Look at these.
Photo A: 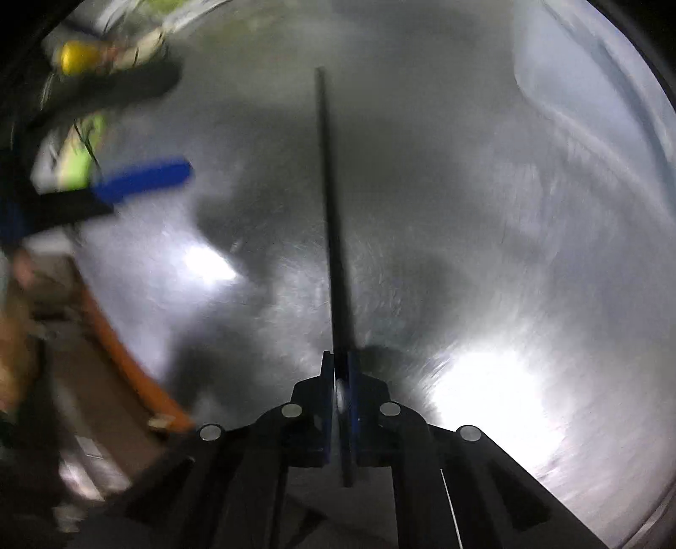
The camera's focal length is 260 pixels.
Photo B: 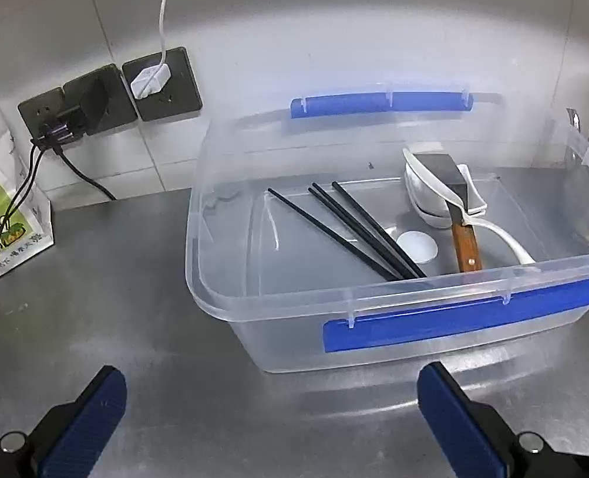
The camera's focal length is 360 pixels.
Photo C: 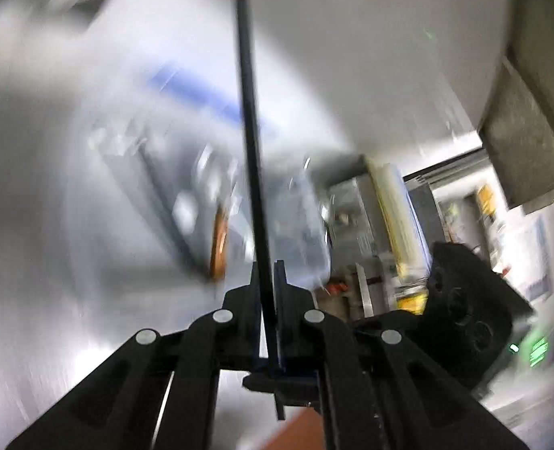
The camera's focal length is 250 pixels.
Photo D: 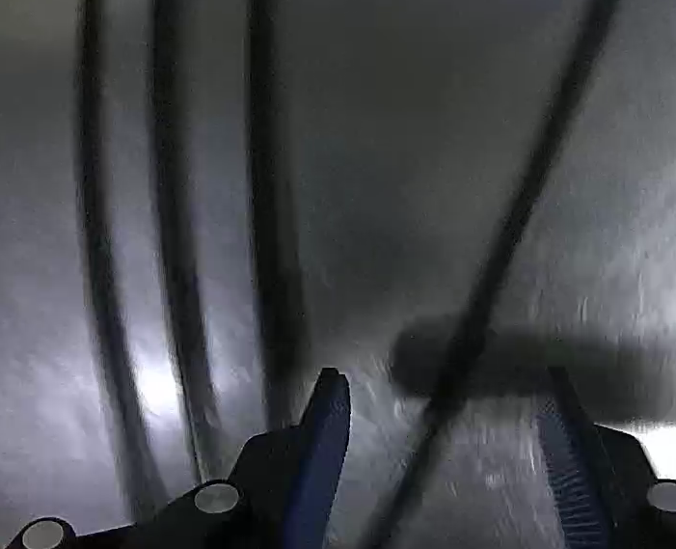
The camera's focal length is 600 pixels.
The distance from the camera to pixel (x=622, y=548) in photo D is 6.8 cm.
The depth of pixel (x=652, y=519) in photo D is 6.9 cm.
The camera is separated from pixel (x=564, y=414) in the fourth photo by 9.9 cm.
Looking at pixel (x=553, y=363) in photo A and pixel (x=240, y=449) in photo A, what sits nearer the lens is pixel (x=240, y=449) in photo A.
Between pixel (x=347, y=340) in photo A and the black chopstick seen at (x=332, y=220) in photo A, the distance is 5.4 cm.
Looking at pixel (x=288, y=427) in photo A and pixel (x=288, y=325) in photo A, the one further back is pixel (x=288, y=325) in photo A.
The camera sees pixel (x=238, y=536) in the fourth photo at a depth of 7.8 cm.
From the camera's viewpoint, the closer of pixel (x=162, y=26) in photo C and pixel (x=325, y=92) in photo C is pixel (x=162, y=26) in photo C.
